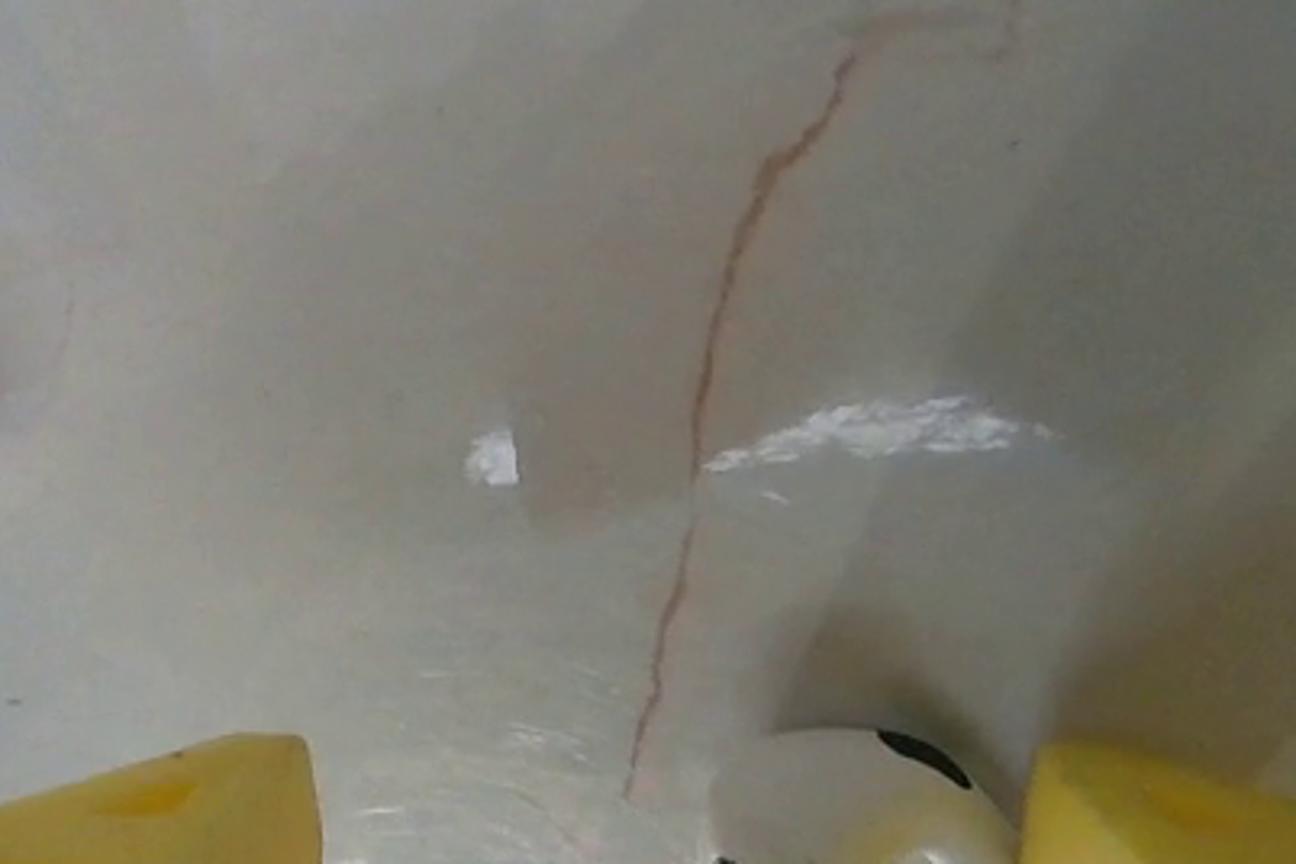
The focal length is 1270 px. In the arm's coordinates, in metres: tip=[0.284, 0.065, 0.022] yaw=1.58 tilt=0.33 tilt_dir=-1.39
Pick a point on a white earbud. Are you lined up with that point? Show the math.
White earbud: pixel (820, 814)
Where the gripper would land: (709, 702)
Error right in the image: about 0.011 m
Error up in the image: about 0.001 m
Image right, in the arm's axes = (cos(yaw), sin(yaw)) = (cos(1.58), sin(1.58)) = (-0.009, 1.000)
Image up, in the arm's axes = (-sin(yaw), cos(yaw)) = (-1.000, -0.009)
Move = error right * image right + error up * image up = 0.011 * (-0.009, 1.000) + 0.001 * (-1.000, -0.009) = (-0.001, 0.011) m
New position = tip + move = (0.284, 0.065) + (-0.001, 0.011) = (0.283, 0.076) m
Length of the move = sqrt((-0.001)^2 + 0.011^2) = 0.011 m
Lined up (within 0.02 m)? 0.011 < 0.02, so yes
